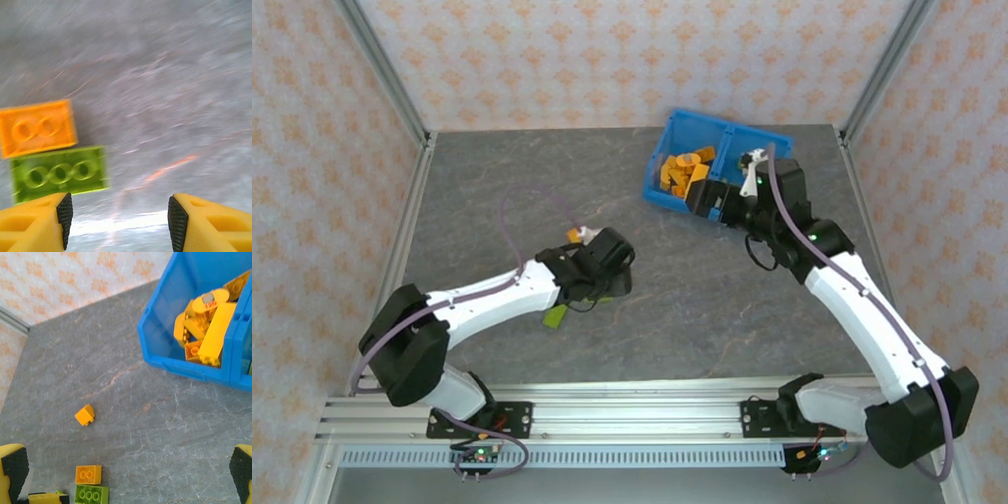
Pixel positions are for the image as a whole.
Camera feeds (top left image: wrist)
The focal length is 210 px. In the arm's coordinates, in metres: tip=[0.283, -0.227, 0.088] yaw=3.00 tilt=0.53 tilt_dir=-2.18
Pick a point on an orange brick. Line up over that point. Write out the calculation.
Orange brick: at (35, 128)
Going straight down, the gripper lands at: (99, 174)
Error right in the picture ≈ -0.044 m
Error up in the picture ≈ 0.035 m
Picture right, in the arm's axes = (cos(yaw), sin(yaw)) = (cos(3.00), sin(3.00)) = (-0.990, 0.141)
Picture up, in the arm's axes = (-sin(yaw), cos(yaw)) = (-0.141, -0.990)
Move = error right · picture right + error up · picture up = -0.044 · (-0.990, 0.141) + 0.035 · (-0.141, -0.990) = (0.039, -0.041) m
Goal = tip + move = (0.283, -0.227) + (0.039, -0.041) = (0.322, -0.268) m
Length of the move = √(0.039² + (-0.041)²) = 0.057 m
Lined up already (within 0.02 m)? 0.057 ≥ 0.02, so no
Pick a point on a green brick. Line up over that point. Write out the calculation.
Green brick: at (58, 173)
Going straight down, the gripper lands at: (99, 174)
Error right in the picture ≈ -0.030 m
Error up in the picture ≈ 0.003 m
Picture right, in the arm's axes = (cos(yaw), sin(yaw)) = (cos(3.00), sin(3.00)) = (-0.990, 0.141)
Picture up, in the arm's axes = (-sin(yaw), cos(yaw)) = (-0.141, -0.990)
Move = error right · picture right + error up · picture up = -0.030 · (-0.990, 0.141) + 0.003 · (-0.141, -0.990) = (0.029, -0.007) m
Goal = tip + move = (0.283, -0.227) + (0.029, -0.007) = (0.312, -0.234) m
Length of the move = √(0.029² + (-0.007)²) = 0.030 m
Lined up already (within 0.02 m)? 0.030 ≥ 0.02, so no
